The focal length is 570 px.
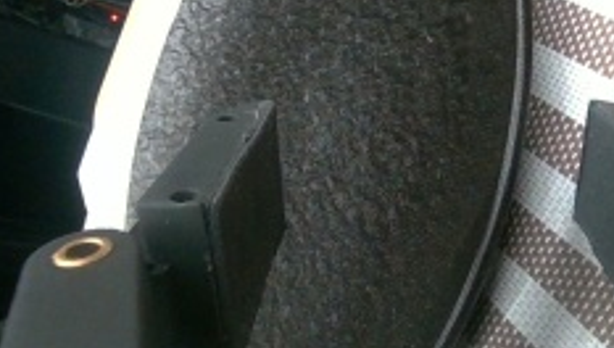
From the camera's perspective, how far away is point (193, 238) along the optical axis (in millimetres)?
81

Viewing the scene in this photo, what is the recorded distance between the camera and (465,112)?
0.16m

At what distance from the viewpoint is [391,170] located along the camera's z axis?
0.18 m

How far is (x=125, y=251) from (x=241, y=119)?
3.9 cm

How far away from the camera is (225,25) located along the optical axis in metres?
0.27

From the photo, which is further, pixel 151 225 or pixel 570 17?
pixel 570 17

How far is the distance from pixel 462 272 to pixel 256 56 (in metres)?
0.14

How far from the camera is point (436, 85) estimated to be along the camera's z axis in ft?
0.56

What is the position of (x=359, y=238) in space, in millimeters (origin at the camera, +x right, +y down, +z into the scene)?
(17, 20, 177)

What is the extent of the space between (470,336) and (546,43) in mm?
83

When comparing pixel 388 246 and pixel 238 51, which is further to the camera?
pixel 238 51

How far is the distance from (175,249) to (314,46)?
15.4 cm

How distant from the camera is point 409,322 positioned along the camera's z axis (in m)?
0.15

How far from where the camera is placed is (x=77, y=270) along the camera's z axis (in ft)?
0.24

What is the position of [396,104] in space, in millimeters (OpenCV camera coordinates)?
(29, -22, 182)

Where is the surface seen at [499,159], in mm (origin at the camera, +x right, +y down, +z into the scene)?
(51, -4, 146)

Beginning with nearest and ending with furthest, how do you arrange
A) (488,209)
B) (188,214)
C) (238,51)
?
(188,214) → (488,209) → (238,51)

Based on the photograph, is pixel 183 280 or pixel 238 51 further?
pixel 238 51

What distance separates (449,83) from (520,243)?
0.05 meters

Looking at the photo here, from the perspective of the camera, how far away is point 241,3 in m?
0.27

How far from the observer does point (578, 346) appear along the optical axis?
0.12 metres

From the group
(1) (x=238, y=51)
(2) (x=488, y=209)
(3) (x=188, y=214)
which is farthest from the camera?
(1) (x=238, y=51)

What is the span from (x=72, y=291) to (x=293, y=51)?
173mm
